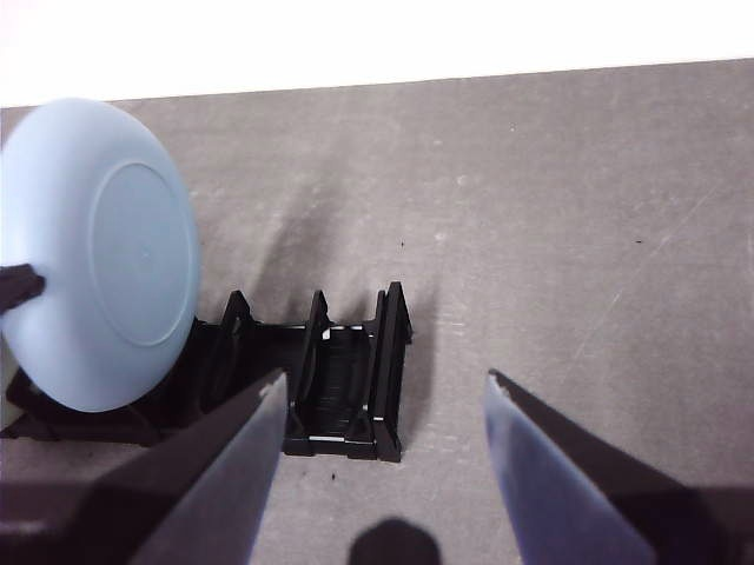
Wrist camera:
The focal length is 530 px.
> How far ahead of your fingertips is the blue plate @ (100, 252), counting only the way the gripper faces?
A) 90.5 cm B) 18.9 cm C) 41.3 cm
B)
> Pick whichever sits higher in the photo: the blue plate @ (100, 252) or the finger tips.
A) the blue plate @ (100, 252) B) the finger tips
A)
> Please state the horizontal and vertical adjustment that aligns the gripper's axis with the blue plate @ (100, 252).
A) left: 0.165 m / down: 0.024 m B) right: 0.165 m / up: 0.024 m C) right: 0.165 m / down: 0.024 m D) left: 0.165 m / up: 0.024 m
A)
